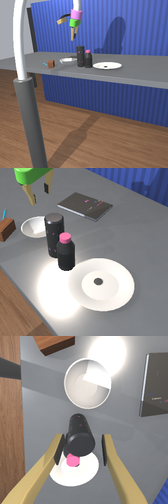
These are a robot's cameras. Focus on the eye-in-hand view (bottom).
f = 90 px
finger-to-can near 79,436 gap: 1.9 inches
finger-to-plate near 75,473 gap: 12.2 inches
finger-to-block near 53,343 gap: 7.9 inches
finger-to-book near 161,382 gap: 12.5 inches
